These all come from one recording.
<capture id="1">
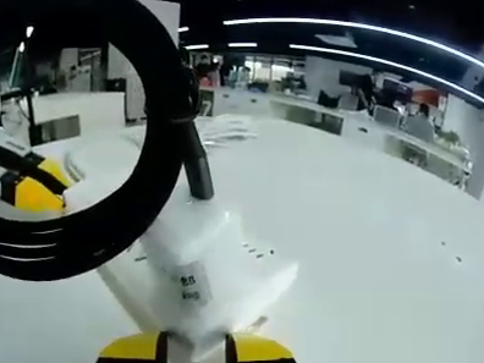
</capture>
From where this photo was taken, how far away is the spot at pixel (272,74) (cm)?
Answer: Roughly 486 centimetres from the viewpoint.
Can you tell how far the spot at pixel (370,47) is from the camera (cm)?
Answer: Looks like 391 centimetres.
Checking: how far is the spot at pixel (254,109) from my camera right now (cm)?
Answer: Maybe 280 centimetres.
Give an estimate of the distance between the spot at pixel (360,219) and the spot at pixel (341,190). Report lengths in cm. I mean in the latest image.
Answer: It's about 8 centimetres.
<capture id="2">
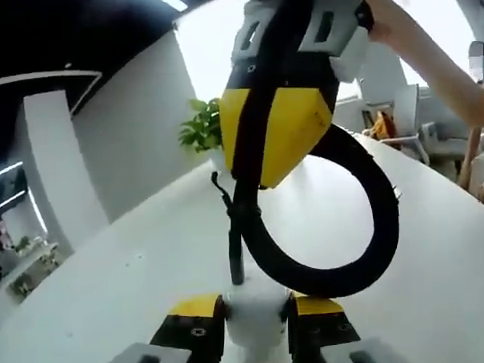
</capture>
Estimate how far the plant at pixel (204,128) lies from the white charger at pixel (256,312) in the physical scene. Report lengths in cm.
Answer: Roughly 87 centimetres.
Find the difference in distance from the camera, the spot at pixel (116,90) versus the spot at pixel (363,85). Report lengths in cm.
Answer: 52 centimetres more distance.
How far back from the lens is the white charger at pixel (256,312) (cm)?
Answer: It's about 9 centimetres away.
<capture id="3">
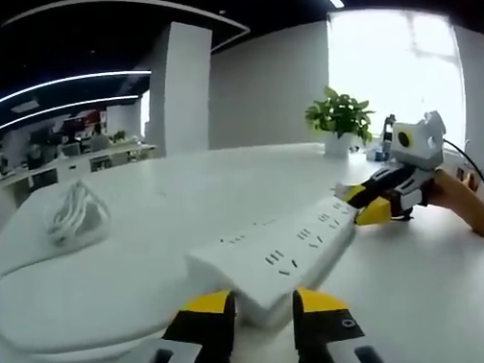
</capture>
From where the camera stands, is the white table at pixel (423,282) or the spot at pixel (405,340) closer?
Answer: That's the spot at pixel (405,340).
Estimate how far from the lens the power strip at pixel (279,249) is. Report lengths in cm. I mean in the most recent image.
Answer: Approximately 15 centimetres.
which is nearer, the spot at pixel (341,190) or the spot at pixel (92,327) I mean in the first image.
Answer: The spot at pixel (92,327) is closest.
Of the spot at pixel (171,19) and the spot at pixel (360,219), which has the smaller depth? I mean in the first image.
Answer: The spot at pixel (360,219), it seems.
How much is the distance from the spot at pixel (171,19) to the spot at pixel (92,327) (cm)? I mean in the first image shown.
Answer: Roughly 490 centimetres.
